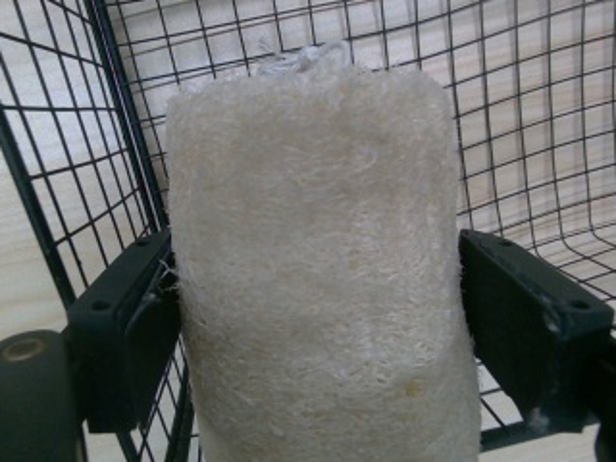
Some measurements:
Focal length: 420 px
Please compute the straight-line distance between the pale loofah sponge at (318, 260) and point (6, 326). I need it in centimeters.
15.4 cm
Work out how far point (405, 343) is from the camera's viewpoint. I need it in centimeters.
7.6 cm
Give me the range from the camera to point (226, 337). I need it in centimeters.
7.5 cm
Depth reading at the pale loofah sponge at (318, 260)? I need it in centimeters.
7.2 cm
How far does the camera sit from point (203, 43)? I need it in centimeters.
14.6 cm
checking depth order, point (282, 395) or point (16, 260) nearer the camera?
point (282, 395)
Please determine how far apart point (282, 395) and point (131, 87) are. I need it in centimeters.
12.2 cm
